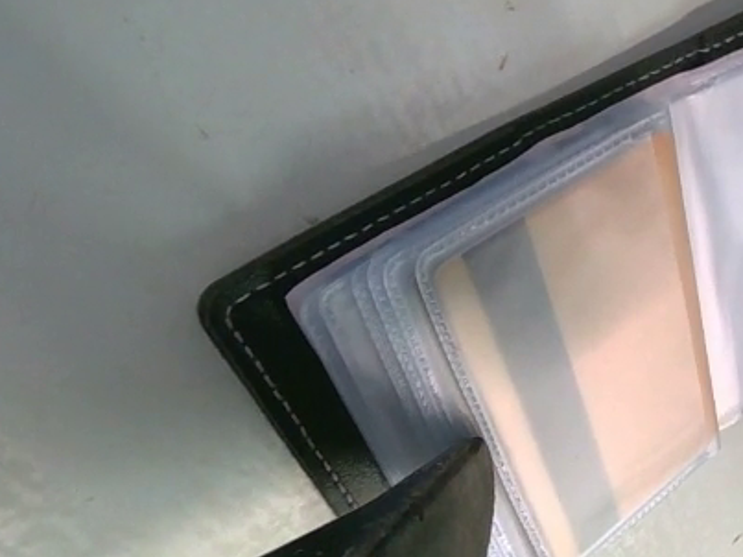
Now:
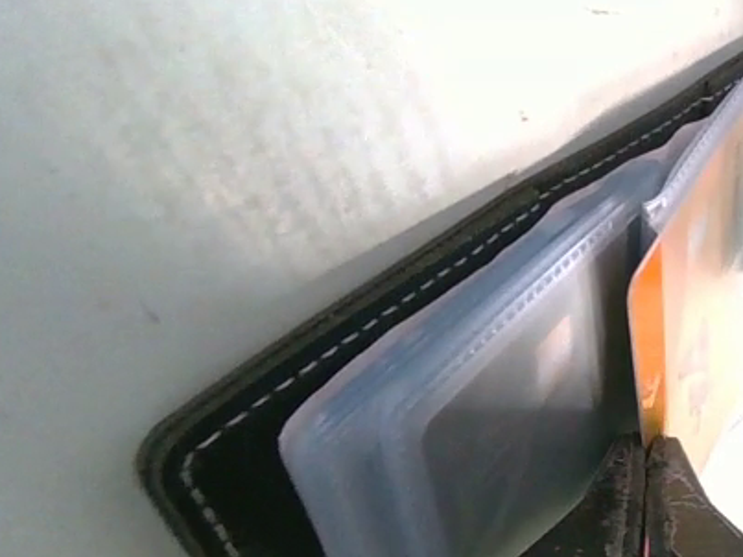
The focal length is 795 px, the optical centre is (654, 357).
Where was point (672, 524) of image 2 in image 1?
on the gripper
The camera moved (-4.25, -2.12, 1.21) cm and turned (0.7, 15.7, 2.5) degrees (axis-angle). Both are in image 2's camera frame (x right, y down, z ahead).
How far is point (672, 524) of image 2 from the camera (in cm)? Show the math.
Match in image 1: it moves with the camera, so can't triangulate
Depth by eye ≈ 9.7 cm
